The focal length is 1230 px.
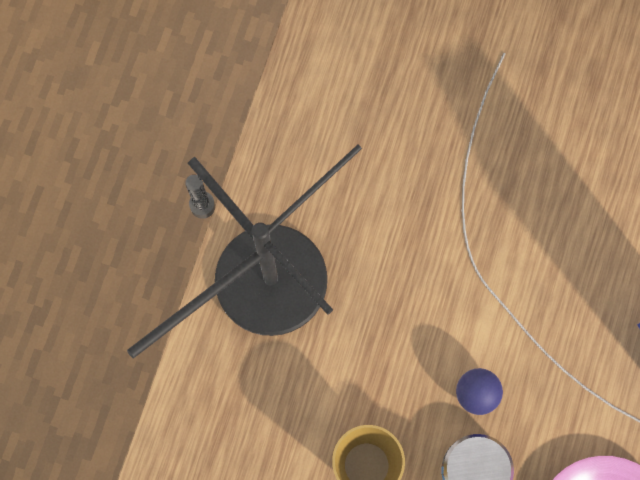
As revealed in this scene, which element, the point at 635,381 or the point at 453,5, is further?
the point at 453,5

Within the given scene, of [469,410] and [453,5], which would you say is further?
[453,5]

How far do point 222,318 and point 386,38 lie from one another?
43.5 centimetres

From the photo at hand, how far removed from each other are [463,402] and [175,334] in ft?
1.214

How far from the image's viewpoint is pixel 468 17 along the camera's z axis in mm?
1654

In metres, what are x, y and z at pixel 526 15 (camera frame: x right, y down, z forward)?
(0.277, -0.302, 1.654)

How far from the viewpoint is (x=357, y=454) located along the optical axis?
151.3 centimetres

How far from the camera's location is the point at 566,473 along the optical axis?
1489 mm

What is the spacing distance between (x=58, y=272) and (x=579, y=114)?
1.190m

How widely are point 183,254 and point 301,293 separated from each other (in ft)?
2.971

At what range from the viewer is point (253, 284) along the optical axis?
1.555 meters

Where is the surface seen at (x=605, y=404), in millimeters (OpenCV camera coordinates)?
(355, 204, 1529)

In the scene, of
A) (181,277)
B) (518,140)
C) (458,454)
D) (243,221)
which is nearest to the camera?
(243,221)

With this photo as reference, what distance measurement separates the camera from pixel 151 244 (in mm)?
2428

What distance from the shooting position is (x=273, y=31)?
2533 mm

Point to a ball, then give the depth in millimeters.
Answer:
(479, 391), 1478 millimeters

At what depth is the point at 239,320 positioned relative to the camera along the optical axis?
1544 millimetres

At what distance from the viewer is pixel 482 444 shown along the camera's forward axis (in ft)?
4.868
